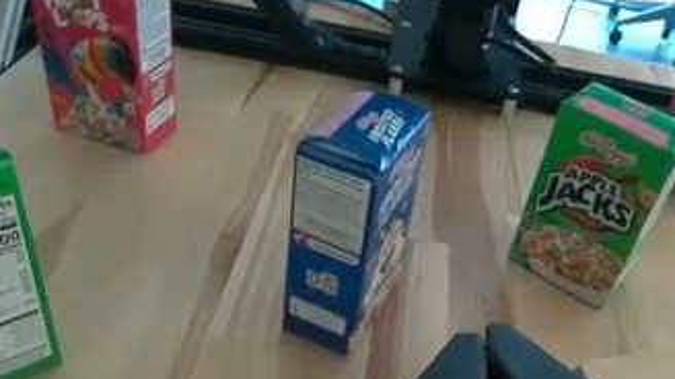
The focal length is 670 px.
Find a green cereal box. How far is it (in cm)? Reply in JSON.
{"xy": [620, 145], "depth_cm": 37.5}
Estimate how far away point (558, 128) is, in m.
0.393
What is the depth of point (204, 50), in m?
0.613
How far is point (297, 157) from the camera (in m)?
0.301
